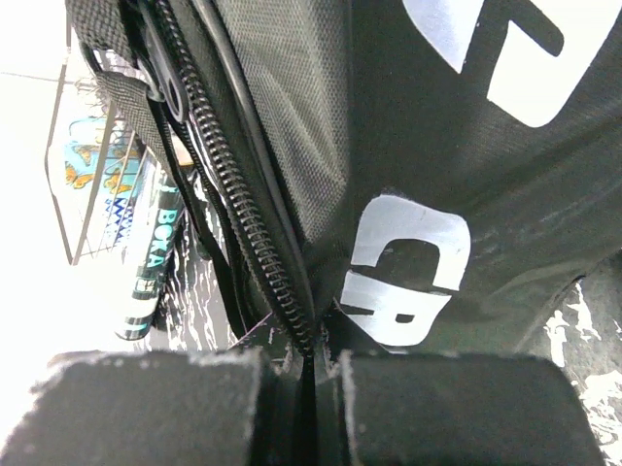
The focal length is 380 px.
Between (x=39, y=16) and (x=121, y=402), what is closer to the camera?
(x=121, y=402)

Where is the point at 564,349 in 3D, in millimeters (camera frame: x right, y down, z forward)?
(149, 67, 225)

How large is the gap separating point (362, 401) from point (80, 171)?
2.112ft

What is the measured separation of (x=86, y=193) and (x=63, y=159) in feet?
0.189

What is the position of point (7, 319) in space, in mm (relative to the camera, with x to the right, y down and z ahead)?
(-583, 157, 713)

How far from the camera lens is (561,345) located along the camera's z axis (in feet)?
0.740

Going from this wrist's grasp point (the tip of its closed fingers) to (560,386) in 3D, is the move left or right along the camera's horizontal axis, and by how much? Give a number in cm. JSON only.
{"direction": "right", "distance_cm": 2.3}

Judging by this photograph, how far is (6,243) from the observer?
0.717m

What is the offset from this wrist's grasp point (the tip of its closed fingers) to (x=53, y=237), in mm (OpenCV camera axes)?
(-529, -19, 617)

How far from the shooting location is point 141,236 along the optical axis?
55.5cm

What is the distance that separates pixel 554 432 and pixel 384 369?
0.046 feet

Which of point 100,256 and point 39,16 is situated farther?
point 100,256

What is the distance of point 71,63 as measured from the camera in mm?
607

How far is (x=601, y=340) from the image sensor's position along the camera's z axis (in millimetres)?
211

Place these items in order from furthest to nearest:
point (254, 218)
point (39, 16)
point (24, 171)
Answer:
point (24, 171) > point (39, 16) > point (254, 218)

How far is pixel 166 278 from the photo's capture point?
650mm

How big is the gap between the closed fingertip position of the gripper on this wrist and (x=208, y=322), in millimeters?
447

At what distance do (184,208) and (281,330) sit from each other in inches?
20.03

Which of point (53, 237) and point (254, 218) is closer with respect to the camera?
point (254, 218)

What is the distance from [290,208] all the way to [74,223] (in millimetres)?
732

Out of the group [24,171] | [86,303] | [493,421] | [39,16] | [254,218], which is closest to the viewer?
[493,421]

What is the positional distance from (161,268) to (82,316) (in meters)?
0.335

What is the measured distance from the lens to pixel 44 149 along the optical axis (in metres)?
0.765

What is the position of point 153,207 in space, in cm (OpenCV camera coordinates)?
(-22.3, -4.1, 52.2)

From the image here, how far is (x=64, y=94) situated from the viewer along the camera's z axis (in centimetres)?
63.8

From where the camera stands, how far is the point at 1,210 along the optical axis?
28.09 inches

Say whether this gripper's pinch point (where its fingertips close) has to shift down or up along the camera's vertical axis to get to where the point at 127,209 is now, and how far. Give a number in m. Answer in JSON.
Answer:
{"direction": "up", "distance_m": 0.068}
